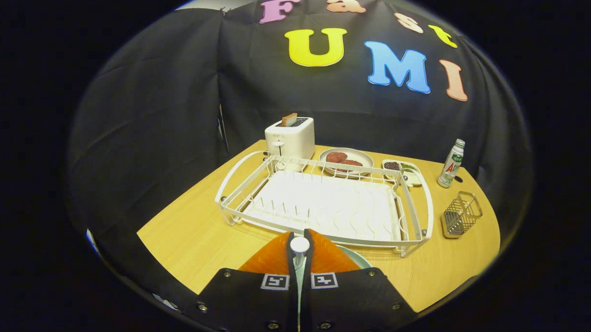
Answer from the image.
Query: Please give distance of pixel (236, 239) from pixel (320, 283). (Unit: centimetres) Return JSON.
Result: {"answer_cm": 27.2}
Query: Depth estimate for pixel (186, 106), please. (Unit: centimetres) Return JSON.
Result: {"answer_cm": 61.8}
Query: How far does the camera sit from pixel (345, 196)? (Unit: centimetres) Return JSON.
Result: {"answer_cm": 38.3}
